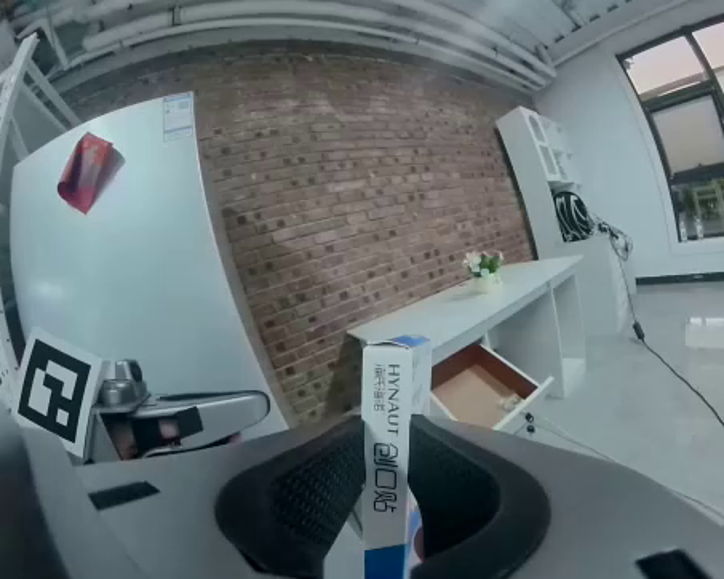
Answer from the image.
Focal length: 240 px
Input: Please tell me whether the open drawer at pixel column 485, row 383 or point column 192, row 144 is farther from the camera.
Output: the open drawer at pixel column 485, row 383
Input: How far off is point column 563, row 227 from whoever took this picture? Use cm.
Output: roughly 144.1 cm
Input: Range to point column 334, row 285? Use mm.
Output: roughly 1162 mm
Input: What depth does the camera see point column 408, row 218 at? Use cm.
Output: roughly 132.5 cm
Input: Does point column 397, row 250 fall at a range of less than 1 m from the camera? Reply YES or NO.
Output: NO
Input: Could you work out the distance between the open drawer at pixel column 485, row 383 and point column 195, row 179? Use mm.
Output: roughly 1019 mm
